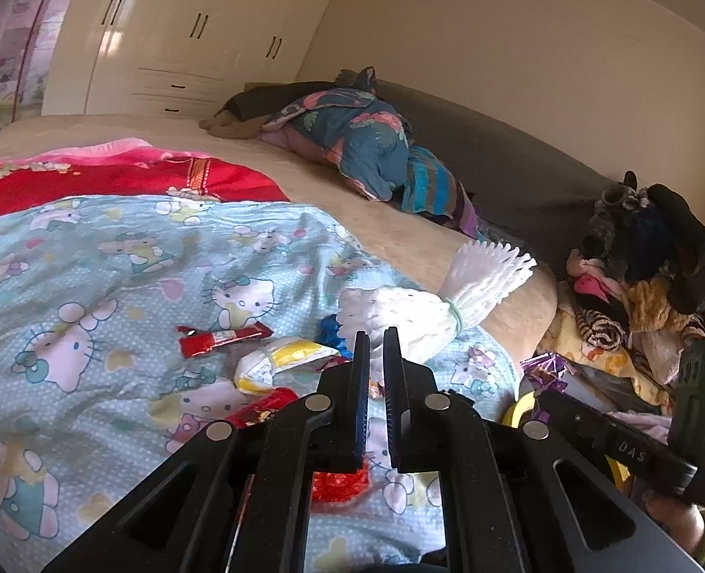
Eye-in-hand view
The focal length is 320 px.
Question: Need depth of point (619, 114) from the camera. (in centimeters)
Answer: 113.5 cm

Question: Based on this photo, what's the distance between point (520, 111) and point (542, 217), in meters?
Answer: 0.749 m

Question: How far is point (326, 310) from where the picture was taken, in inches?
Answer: 16.9 in

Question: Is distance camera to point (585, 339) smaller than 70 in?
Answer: yes

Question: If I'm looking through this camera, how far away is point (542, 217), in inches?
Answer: 54.9 in

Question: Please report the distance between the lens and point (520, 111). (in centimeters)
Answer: 153.4 cm

